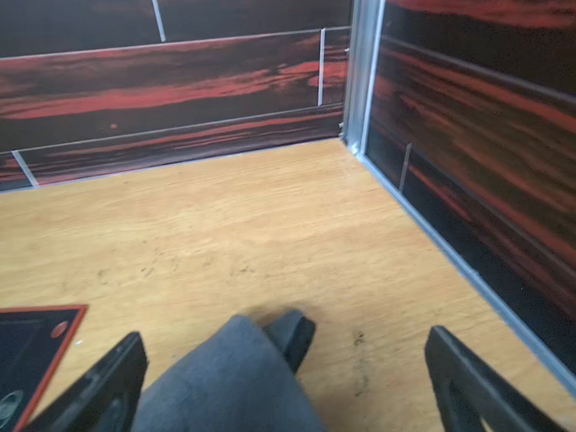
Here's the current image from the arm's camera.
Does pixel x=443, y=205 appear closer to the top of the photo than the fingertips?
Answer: yes
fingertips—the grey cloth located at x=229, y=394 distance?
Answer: 4 in
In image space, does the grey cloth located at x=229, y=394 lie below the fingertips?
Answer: yes
